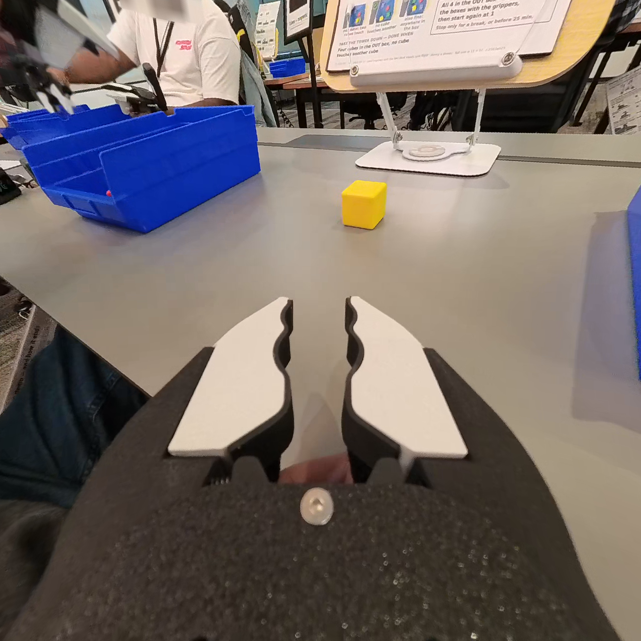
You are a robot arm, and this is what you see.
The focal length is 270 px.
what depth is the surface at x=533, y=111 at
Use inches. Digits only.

54.0

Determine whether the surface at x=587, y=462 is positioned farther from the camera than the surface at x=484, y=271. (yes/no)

no

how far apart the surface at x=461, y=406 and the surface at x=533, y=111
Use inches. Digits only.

78.4

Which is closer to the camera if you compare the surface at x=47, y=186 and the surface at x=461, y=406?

surface at x=461, y=406

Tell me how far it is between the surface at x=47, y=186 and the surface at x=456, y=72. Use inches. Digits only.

23.7

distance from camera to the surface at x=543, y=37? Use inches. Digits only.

11.6

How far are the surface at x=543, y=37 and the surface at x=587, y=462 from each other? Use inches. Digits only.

16.8

